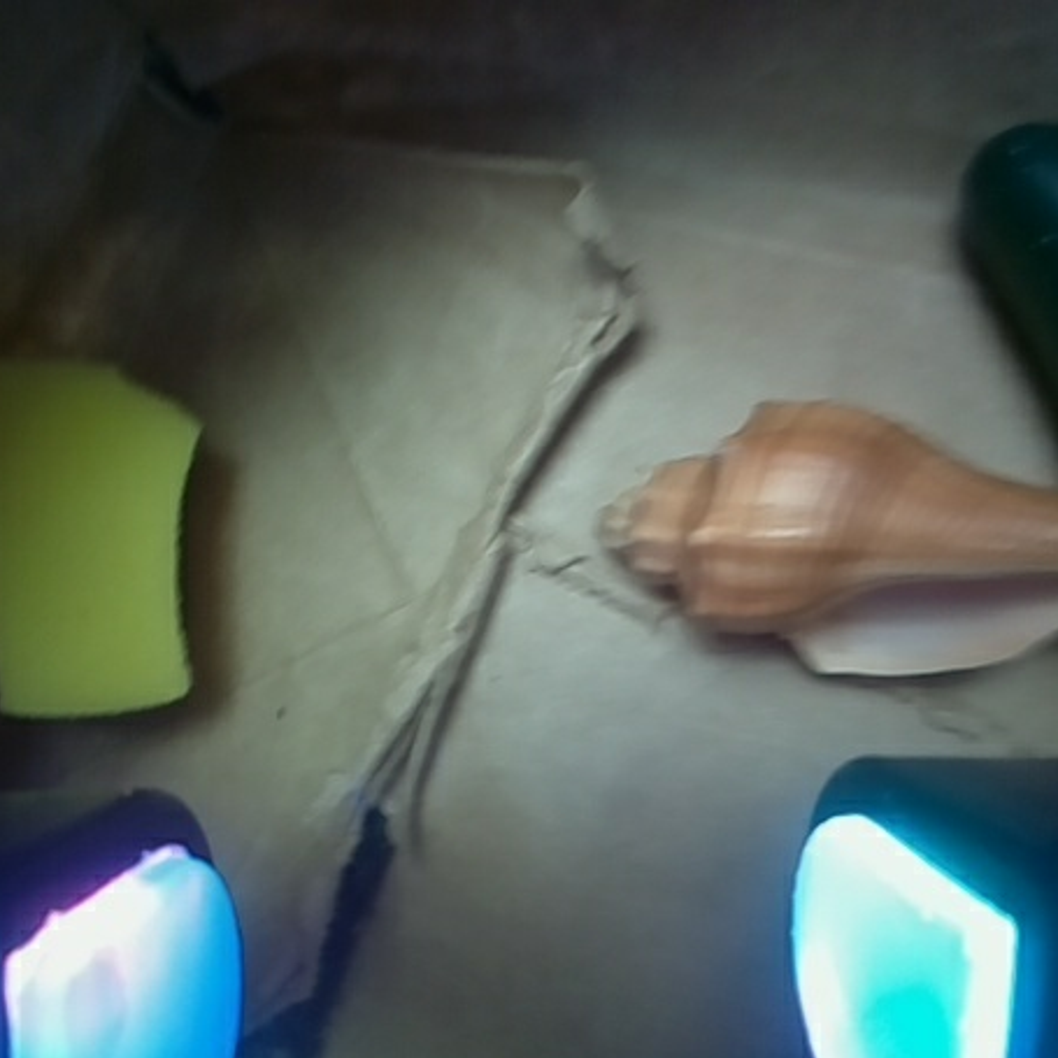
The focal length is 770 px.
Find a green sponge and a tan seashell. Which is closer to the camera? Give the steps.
Green sponge: pixel (68, 533), depth ≈ 11.4 cm
Tan seashell: pixel (854, 547), depth ≈ 8.7 cm
Compare the depths: 8.7 < 11.4
Closer to the camera: tan seashell
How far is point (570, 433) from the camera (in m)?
0.123
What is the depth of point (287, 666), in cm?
12.9
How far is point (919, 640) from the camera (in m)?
0.095
